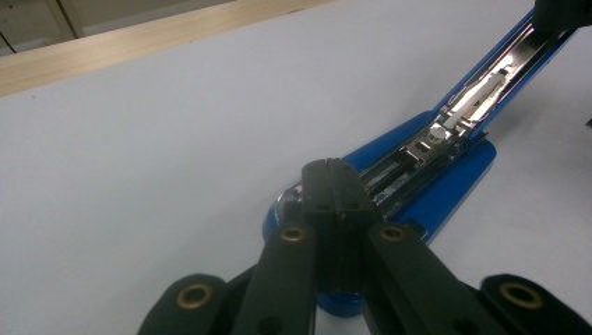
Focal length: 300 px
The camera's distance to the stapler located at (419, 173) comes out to 5.2 in.
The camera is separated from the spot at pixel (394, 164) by 5.2 in.
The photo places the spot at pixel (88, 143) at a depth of 6.5 in.
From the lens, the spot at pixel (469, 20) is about 12.1 in away.
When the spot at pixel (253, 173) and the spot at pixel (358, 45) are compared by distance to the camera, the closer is the spot at pixel (253, 173).
